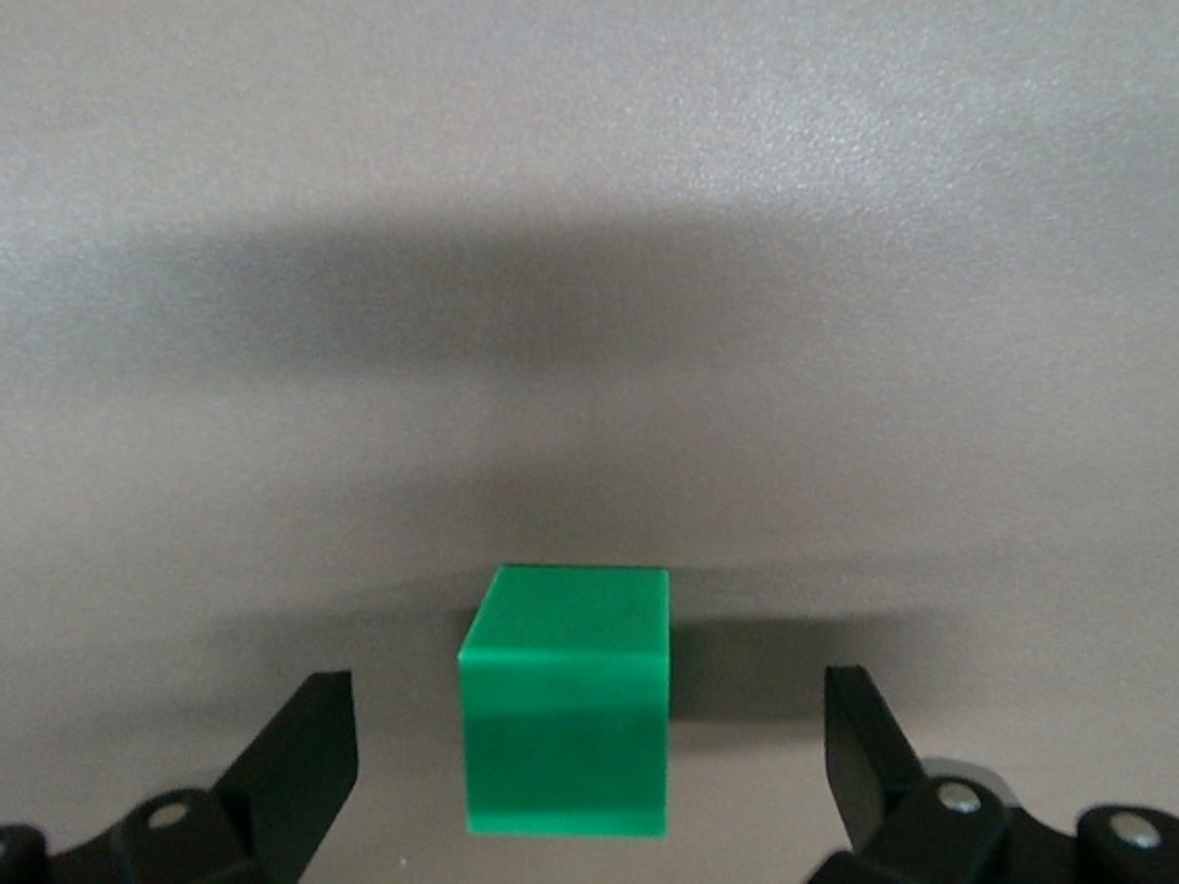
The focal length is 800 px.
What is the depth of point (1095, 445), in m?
0.153
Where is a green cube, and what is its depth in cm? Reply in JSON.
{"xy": [566, 647], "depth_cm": 13.5}
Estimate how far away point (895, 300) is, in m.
0.148
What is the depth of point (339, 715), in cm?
14.2
